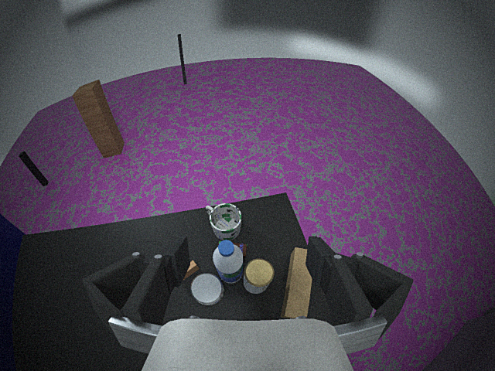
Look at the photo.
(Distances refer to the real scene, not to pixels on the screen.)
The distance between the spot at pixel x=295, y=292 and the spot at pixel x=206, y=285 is 9 inches.
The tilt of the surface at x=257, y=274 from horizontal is 0 deg.
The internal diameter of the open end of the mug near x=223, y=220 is 3 inches.
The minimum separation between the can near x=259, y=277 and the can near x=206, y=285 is 2 inches.
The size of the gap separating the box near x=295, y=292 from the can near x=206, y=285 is 6 inches.
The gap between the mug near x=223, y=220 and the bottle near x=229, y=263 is 2 inches.
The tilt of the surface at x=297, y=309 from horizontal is 0 deg.
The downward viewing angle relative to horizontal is 52 deg.
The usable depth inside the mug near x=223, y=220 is 3 inches.
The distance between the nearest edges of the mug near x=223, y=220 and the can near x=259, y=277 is 4 inches.
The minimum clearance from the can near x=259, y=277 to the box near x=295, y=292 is 2 inches.
